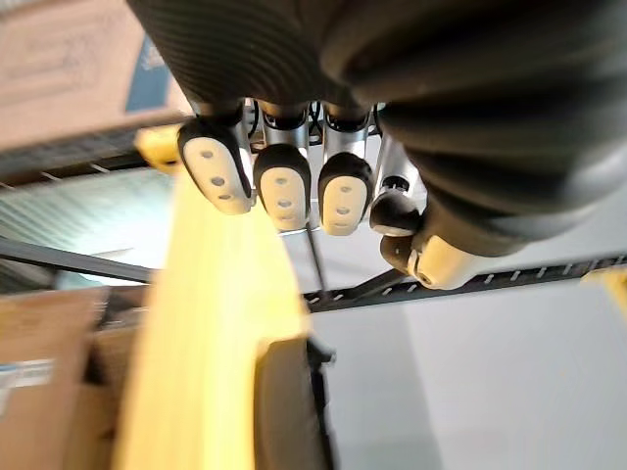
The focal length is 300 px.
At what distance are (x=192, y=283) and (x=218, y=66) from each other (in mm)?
135

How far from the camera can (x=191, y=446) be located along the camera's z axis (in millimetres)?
138

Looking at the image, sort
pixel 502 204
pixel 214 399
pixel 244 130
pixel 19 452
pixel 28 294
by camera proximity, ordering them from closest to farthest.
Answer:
pixel 502 204 → pixel 244 130 → pixel 214 399 → pixel 19 452 → pixel 28 294

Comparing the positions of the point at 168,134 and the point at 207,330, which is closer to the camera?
the point at 207,330

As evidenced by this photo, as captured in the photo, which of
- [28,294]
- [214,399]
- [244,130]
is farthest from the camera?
[28,294]

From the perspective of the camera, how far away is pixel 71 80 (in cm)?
51.5

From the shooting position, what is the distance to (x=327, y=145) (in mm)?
112

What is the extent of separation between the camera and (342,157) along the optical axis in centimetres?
9.6

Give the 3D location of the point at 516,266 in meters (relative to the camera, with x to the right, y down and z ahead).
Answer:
(0.434, 0.048, 0.653)

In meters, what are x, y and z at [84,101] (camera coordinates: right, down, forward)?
(-0.386, -0.236, 0.482)

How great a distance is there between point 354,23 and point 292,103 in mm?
28

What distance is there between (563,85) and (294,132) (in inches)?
3.30

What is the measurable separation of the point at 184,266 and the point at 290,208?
0.100 metres

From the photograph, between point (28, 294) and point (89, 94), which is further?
point (89, 94)

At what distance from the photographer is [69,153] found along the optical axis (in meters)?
0.299

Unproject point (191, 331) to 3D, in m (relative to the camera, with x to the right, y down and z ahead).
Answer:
(-0.069, 0.046, 0.159)

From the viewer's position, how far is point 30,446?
282 millimetres

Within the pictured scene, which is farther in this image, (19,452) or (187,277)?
(19,452)

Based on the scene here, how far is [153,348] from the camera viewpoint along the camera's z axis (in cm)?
15.5

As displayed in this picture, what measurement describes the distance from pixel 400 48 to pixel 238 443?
19.6 cm

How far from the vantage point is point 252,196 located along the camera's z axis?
106mm

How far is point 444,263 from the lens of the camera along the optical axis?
0.078m

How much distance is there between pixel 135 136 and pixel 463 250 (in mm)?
348
